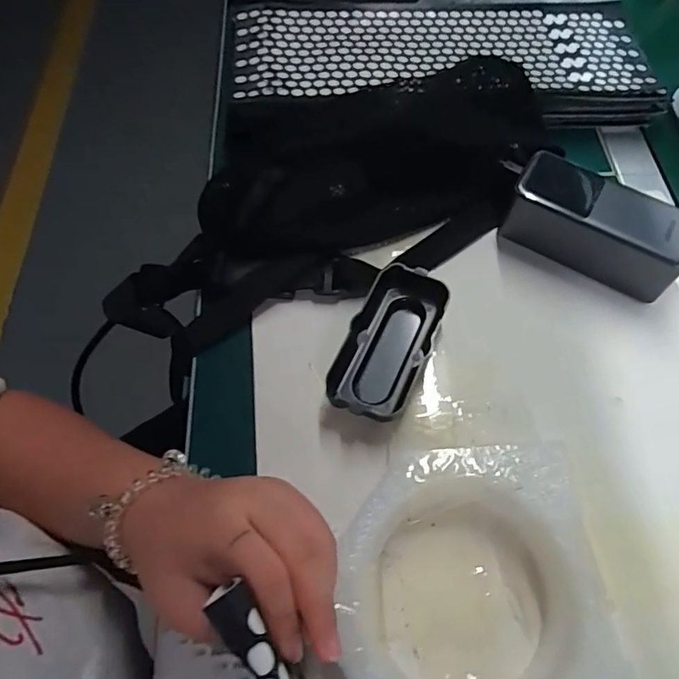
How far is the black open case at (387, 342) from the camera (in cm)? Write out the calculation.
Edges: (421, 272), (355, 414)
Physical size ~ 10.4 cm
Size in the image = sqrt((421 - 355)**2 + (414 - 272)**2) = 157 px
Focal length ~ 520 px
Depth = focal length * physical size / size in the image = 520 * 10.4 / 157 = 34.4 cm
